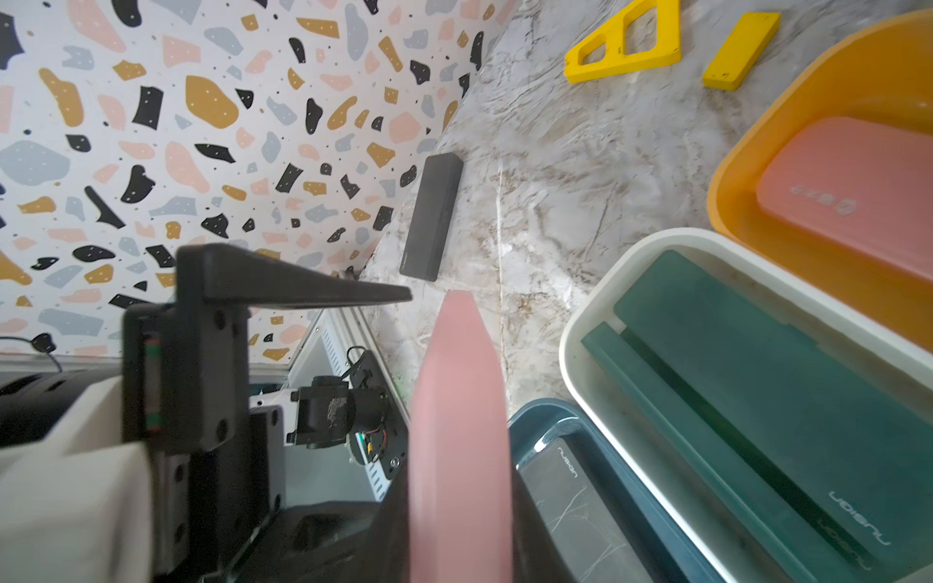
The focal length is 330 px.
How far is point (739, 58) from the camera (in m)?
0.298
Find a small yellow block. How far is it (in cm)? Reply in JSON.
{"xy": [750, 37], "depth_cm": 29.6}
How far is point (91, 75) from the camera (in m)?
0.396
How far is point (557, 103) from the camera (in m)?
0.437
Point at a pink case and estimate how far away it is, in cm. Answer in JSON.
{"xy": [847, 183], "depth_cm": 23.1}
